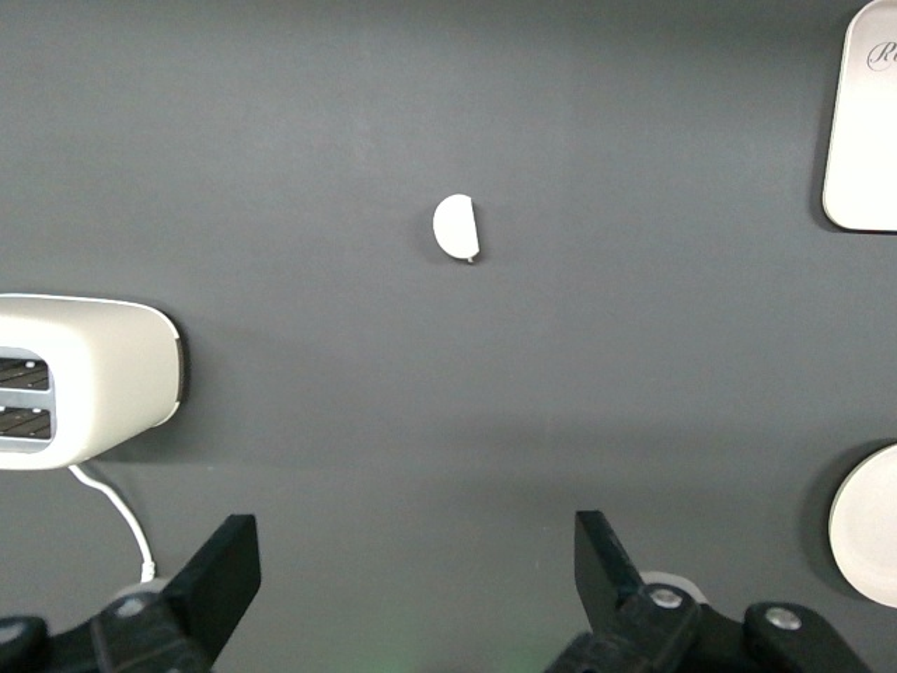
[request] What's the span of the bun along its longest direction?
[reply] 6.8 centimetres.
[request] Not the length, the width: how wide is the bun?
[reply] 4.4 centimetres.
[request] Camera-to-bun range?
[reply] 55.4 centimetres.
